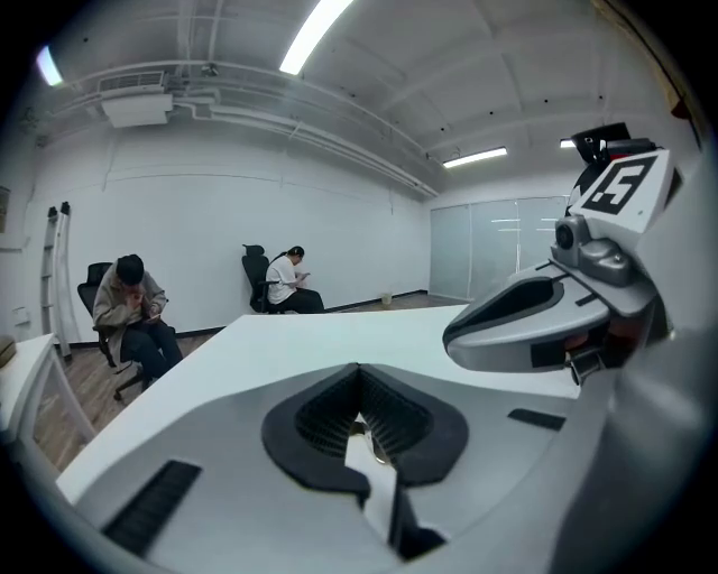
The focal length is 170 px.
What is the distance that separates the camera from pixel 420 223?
4.270 meters

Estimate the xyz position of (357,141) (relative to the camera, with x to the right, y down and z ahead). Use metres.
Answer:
(0.002, -2.596, 2.526)

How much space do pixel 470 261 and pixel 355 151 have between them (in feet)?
11.266

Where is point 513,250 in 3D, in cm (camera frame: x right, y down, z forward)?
(332.9, -73.3, 281.9)

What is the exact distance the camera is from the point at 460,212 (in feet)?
11.893

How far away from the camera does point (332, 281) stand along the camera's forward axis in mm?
2855

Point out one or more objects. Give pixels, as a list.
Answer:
- small metal glint (374,446)

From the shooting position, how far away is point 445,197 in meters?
3.855

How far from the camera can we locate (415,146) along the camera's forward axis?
290.8cm

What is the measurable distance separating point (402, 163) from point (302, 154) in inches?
89.22

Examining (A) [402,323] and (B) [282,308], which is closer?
(A) [402,323]

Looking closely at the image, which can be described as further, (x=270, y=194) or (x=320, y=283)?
(x=320, y=283)

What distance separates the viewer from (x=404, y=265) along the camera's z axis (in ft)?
13.137

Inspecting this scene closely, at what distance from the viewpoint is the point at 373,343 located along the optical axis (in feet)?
1.249

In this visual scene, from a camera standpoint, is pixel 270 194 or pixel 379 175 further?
pixel 379 175

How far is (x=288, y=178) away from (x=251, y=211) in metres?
0.745

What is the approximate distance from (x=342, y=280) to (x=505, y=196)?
13.032ft

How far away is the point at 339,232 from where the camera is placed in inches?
110.88
